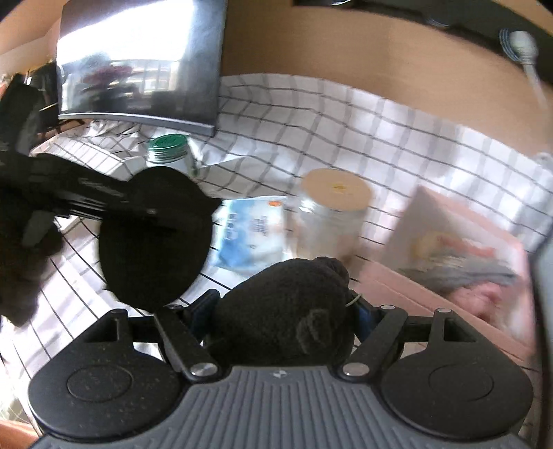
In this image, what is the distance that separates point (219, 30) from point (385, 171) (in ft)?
1.04

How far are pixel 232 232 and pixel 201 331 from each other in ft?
0.69

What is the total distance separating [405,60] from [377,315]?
14.43 inches

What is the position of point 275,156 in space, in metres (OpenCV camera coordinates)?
(-0.001, -0.118, 0.391)

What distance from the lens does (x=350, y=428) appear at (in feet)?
0.12

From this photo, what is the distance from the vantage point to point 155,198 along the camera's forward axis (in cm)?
17.2

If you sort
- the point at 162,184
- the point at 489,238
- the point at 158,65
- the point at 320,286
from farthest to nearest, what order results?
the point at 158,65
the point at 489,238
the point at 162,184
the point at 320,286

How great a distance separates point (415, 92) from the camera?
29.6 centimetres

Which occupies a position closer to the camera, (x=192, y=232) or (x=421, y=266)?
(x=192, y=232)

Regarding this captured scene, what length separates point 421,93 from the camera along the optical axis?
0.956 ft

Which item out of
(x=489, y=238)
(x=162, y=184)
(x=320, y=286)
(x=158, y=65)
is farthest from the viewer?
(x=158, y=65)

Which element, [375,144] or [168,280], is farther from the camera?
[375,144]

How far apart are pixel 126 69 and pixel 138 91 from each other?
6.3cm

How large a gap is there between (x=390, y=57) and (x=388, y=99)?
76 millimetres

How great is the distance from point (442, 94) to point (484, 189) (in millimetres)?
157

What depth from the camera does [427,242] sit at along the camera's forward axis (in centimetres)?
30.8

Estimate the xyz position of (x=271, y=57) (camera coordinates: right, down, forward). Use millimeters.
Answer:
(-8, -292, 357)

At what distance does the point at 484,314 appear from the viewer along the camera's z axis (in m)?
0.19

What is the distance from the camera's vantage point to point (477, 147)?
0.28 metres

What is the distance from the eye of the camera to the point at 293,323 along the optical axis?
0.09 metres

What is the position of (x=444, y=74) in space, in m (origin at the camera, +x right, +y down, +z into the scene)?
(0.240, -0.225, 0.257)

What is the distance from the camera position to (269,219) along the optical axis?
0.32 m

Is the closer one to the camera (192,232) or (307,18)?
(192,232)
